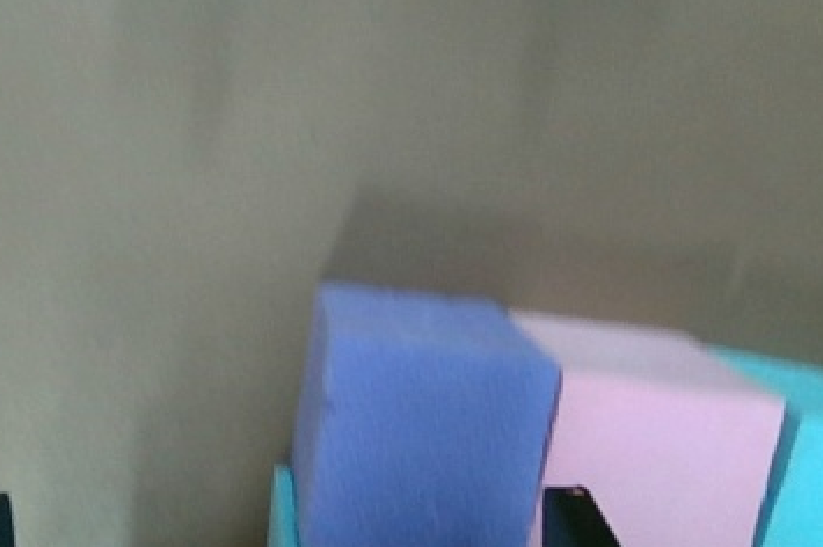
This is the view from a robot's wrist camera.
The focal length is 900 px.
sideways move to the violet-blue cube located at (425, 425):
Right by 1.3in
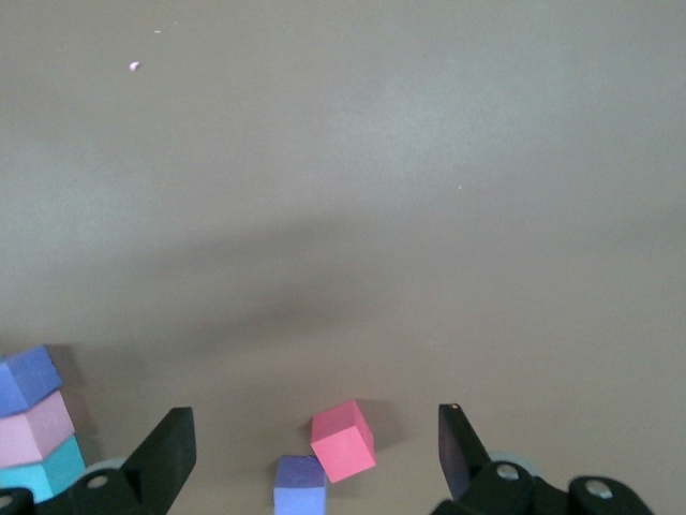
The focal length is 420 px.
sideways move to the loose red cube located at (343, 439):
Right by 0.4in
